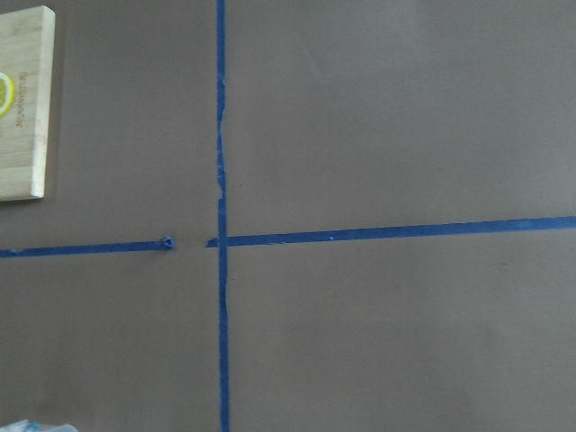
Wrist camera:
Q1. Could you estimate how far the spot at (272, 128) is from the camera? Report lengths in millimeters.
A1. 428 millimeters

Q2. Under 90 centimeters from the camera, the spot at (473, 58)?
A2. yes

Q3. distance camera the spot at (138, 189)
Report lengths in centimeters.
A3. 46.0 centimeters

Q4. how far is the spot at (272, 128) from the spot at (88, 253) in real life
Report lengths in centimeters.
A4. 24.9 centimeters

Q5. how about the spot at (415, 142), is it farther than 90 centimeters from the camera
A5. no

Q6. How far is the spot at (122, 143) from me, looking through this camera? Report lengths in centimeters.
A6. 47.3 centimeters

